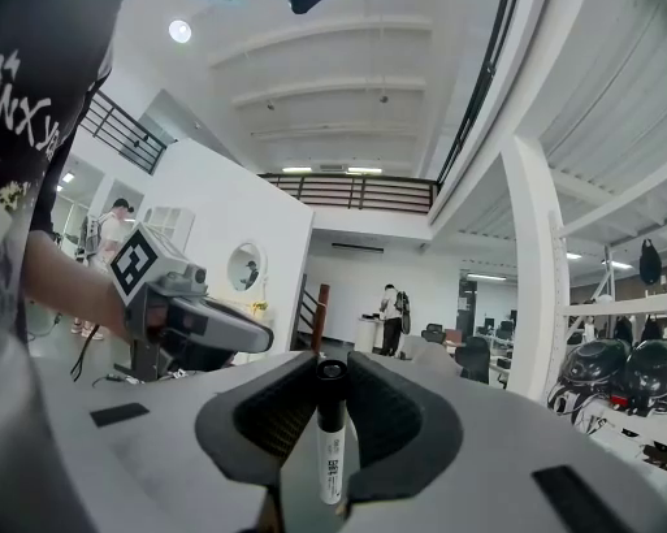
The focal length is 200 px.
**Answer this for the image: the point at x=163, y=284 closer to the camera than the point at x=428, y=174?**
Yes

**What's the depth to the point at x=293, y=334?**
2.15 m

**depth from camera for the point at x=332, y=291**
4.80 m

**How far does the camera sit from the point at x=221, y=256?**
2.36 m

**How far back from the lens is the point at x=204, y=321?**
0.15 m

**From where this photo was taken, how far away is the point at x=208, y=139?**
5.37 m

